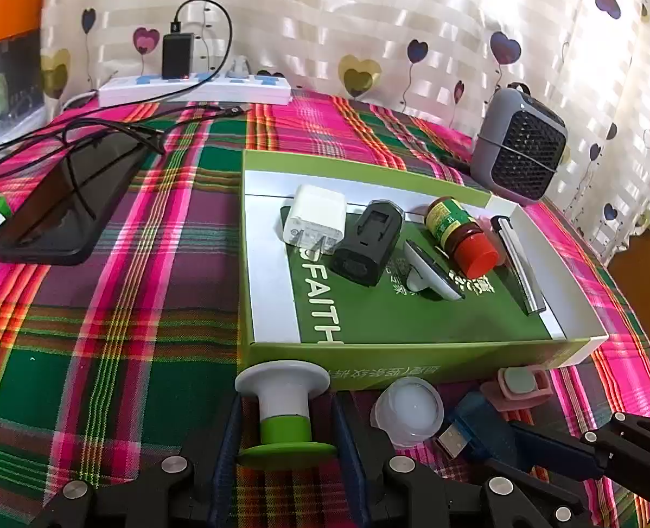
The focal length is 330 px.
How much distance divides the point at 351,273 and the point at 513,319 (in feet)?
0.392

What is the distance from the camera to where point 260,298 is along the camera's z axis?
0.512 feet

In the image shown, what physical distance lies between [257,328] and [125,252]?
0.292 ft

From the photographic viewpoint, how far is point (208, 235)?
18.4 cm

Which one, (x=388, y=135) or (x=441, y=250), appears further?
(x=388, y=135)

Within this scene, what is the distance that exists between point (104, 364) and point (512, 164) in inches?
16.08

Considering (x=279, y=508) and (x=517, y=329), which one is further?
(x=517, y=329)

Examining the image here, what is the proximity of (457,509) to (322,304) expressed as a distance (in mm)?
116

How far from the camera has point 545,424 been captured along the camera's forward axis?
0.147 meters

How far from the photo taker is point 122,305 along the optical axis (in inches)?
5.36

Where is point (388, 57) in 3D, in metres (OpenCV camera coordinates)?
(0.111, -0.340, 0.467)

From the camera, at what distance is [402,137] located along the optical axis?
0.424 metres

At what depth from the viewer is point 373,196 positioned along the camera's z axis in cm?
23.9

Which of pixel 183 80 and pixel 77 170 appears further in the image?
pixel 183 80

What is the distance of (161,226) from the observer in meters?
0.182

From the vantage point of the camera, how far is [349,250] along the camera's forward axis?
0.171 m

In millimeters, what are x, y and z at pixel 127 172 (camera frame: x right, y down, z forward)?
(-137, -70, 203)

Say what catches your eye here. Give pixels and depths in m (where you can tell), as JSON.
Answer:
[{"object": "green box", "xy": [255, 250]}, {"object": "bright checked cloth", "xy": [78, 380], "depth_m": 0.103}, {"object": "spool", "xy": [285, 407], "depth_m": 0.098}]
